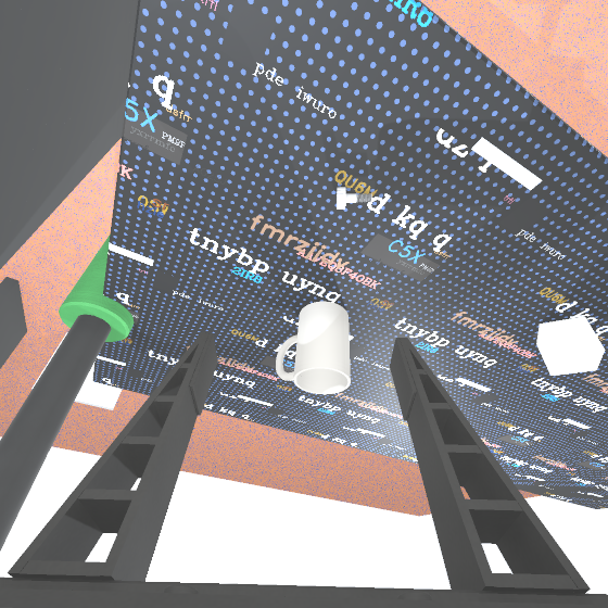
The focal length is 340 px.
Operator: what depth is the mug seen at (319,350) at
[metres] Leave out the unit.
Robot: 0.386
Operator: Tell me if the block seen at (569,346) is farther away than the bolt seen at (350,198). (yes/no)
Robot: yes
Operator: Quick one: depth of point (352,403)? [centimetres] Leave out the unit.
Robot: 65.4
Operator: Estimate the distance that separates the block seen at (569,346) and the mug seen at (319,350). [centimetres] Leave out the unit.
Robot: 30.1
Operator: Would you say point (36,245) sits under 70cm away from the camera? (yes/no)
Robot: no
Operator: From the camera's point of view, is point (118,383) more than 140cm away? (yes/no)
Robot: no
